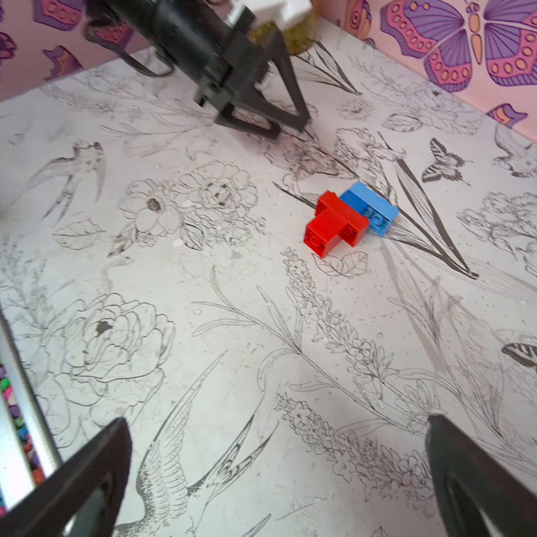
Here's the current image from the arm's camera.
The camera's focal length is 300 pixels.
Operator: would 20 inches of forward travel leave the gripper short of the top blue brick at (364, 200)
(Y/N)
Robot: N
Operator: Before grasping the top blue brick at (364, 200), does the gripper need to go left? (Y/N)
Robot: N
